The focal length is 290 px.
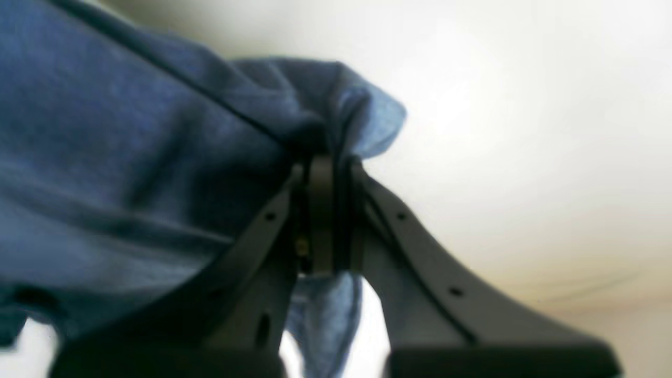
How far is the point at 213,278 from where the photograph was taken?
0.203 ft

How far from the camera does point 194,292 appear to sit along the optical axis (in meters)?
0.06

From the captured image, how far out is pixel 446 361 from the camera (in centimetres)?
3.9
